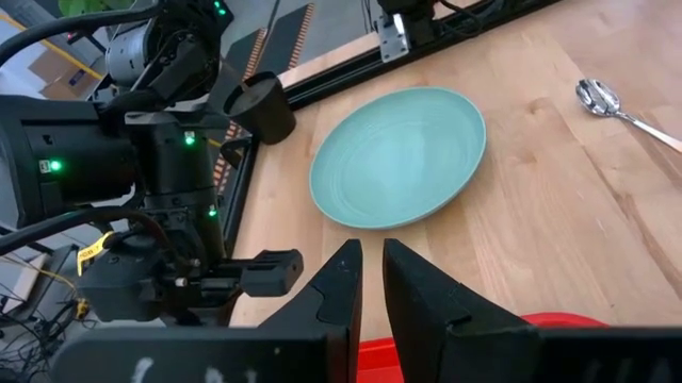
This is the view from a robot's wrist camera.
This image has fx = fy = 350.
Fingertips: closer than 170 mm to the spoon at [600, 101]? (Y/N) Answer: N
